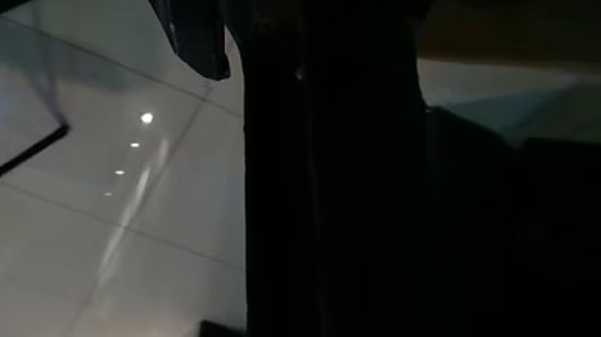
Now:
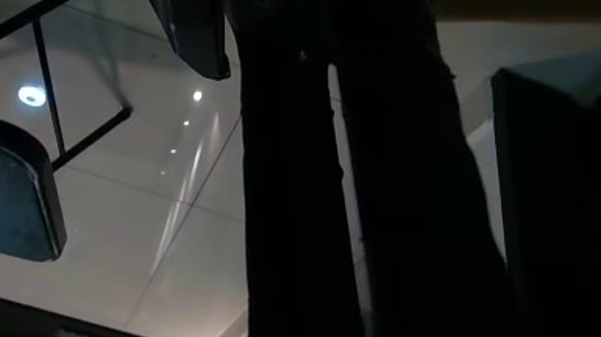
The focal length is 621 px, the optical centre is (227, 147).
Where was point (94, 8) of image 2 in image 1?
[33, 22]
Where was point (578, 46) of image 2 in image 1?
[508, 88]
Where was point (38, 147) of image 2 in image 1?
out of view
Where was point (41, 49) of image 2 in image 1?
out of view
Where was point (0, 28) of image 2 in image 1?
out of view
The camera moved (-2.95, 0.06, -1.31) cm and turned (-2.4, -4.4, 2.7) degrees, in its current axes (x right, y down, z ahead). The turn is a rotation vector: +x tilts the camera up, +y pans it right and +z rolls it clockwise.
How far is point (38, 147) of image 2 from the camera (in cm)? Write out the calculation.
Match in image 1: out of view, so can't triangulate
Depth ≈ 86.2 cm
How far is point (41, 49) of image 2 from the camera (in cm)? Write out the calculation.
Match in image 1: out of view, so can't triangulate
Depth ≈ 98.9 cm
